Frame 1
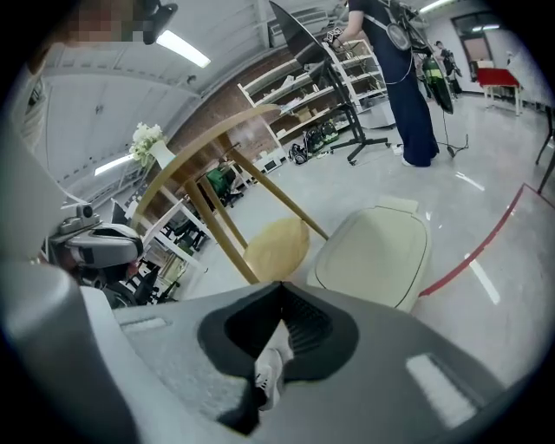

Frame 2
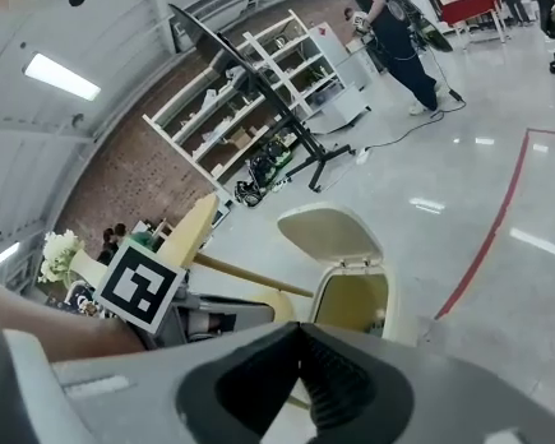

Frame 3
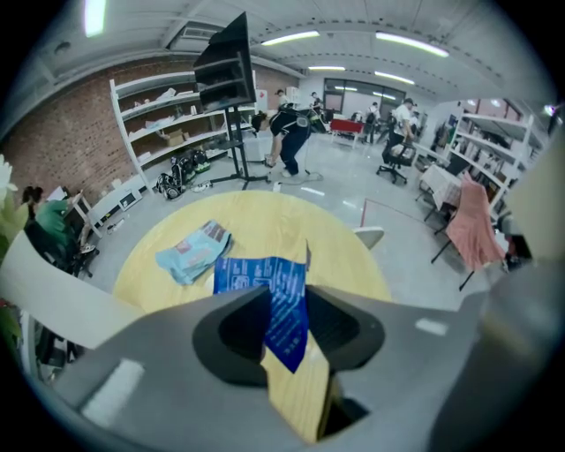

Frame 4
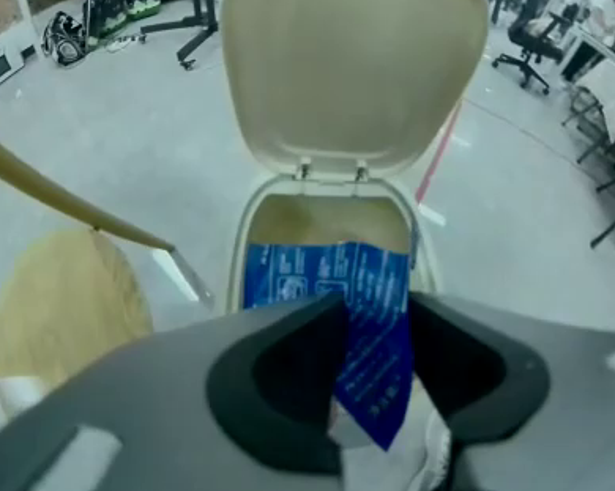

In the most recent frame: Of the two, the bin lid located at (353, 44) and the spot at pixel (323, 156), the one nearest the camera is the bin lid located at (353, 44).
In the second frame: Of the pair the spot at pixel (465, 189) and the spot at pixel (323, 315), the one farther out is the spot at pixel (465, 189).
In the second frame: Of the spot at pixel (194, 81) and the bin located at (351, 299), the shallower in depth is the bin located at (351, 299).
